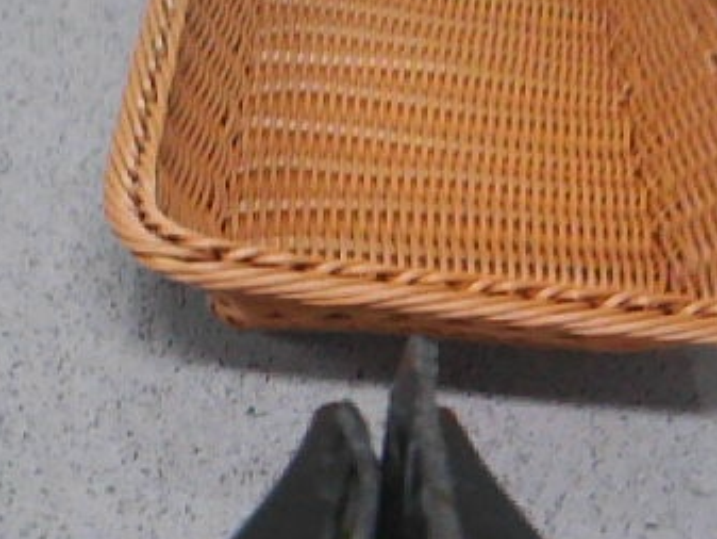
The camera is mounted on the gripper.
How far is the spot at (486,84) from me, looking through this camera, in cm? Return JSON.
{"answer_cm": 45.6}
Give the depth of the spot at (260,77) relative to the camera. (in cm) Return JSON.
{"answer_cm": 44.2}
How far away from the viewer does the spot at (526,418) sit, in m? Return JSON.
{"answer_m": 0.364}
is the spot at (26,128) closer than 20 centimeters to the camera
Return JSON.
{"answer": false}
